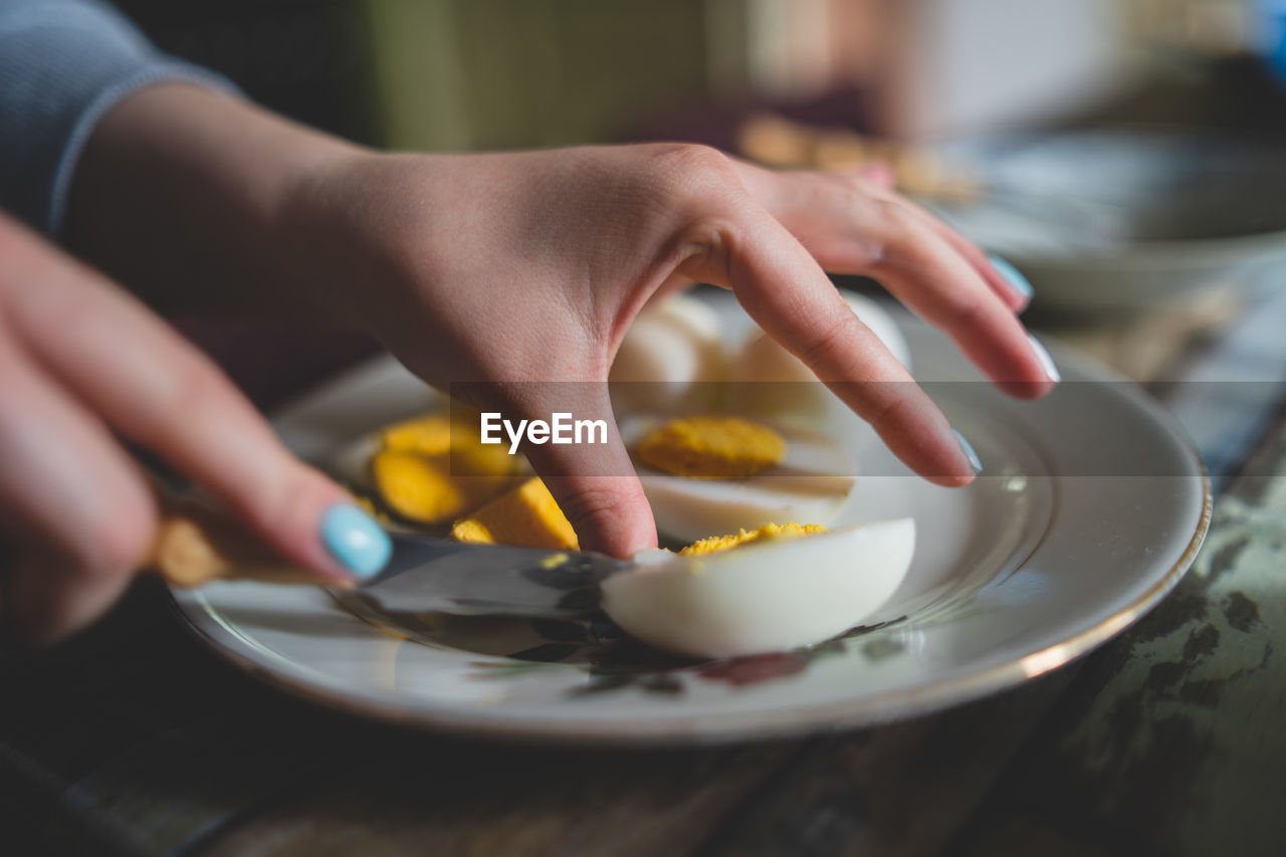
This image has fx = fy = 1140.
Is the separation between the spot at (203, 689) and the camera under 30 cm? True or false?
=> true
If you measured straight from the sliced egg located at (762, 592) to the white ceramic plate located at (954, 636) with a ruler, what would you get? Reply in plain English.
=> roughly 3.5 cm
I want the one farther from the camera, the spot at (244, 448) or the spot at (585, 179). Reply in plain English.
=> The spot at (585, 179) is the farther one.
In this picture, how far from the camera is the sliced egg located at (762, 592)? Reply in plain English.
=> 20.6 cm or so.
